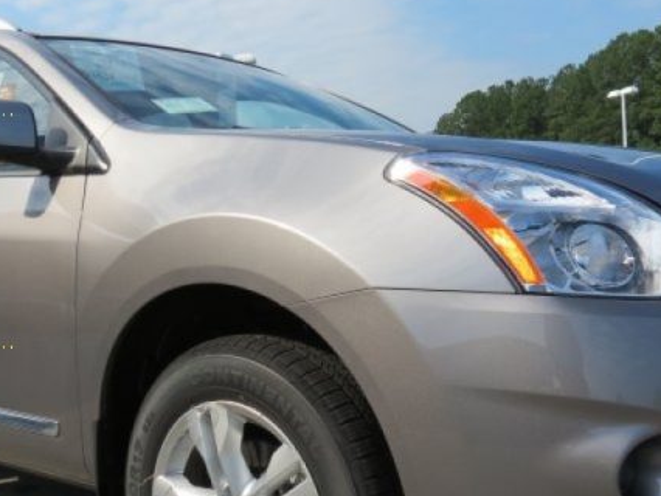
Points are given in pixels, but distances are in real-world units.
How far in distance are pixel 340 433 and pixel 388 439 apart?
0.11 metres

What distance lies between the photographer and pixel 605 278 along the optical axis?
1637 mm

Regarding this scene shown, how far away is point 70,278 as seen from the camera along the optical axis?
2.27 meters

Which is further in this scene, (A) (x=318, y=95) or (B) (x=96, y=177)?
(A) (x=318, y=95)

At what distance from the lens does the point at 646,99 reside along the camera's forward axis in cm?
7095

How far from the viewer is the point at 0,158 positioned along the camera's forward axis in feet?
7.64

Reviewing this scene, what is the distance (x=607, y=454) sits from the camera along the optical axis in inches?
61.0

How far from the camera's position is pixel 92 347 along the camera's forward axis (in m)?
2.22

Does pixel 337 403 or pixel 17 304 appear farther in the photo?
pixel 17 304

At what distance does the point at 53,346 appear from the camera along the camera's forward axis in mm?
2320

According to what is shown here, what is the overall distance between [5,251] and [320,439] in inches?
45.3

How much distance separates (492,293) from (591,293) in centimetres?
17

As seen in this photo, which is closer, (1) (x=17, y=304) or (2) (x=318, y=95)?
(1) (x=17, y=304)

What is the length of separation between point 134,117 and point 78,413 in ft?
2.59

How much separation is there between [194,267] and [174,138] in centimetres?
38

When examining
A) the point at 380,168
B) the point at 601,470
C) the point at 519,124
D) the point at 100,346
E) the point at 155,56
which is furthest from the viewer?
the point at 519,124

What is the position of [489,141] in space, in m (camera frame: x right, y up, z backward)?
(0.35, 0.23, -2.03)

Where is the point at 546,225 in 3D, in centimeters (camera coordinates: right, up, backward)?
(40, 4, -169)

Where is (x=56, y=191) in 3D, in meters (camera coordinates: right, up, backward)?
(-0.71, 0.15, -2.37)

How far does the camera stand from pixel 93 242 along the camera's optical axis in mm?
2222

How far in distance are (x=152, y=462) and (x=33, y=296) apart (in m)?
0.59

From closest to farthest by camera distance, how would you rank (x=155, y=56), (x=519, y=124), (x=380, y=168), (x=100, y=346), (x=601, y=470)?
(x=601, y=470)
(x=380, y=168)
(x=100, y=346)
(x=155, y=56)
(x=519, y=124)

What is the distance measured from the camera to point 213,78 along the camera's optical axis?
10.1ft
